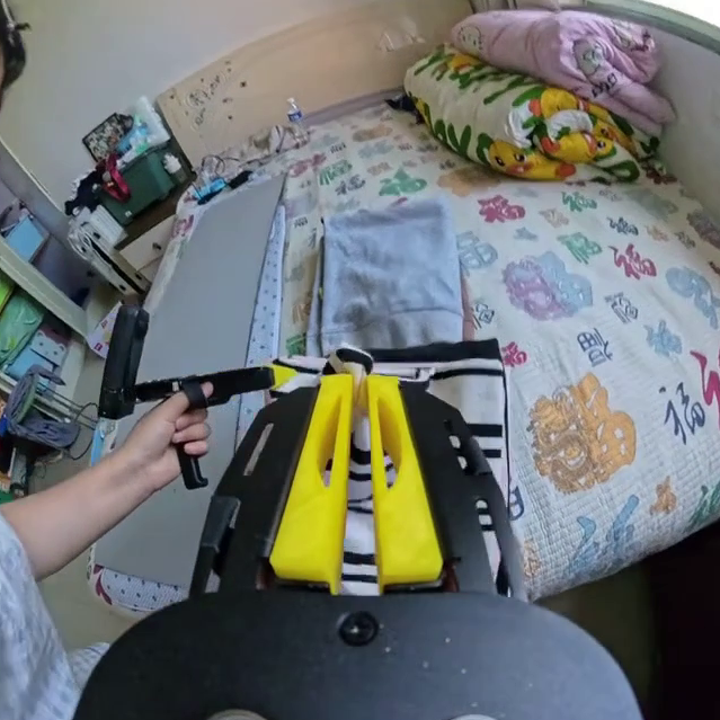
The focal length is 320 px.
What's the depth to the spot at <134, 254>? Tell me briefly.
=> 2.239 metres, roughly.
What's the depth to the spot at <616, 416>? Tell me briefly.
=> 0.537 metres, roughly.
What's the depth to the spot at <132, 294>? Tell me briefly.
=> 2.675 metres, roughly.
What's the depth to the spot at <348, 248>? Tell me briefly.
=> 0.898 metres, roughly.
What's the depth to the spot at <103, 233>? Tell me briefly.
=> 2.131 metres, roughly.
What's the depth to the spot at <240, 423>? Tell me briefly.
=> 0.767 metres, roughly.
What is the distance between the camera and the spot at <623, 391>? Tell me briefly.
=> Close to 0.557 metres.
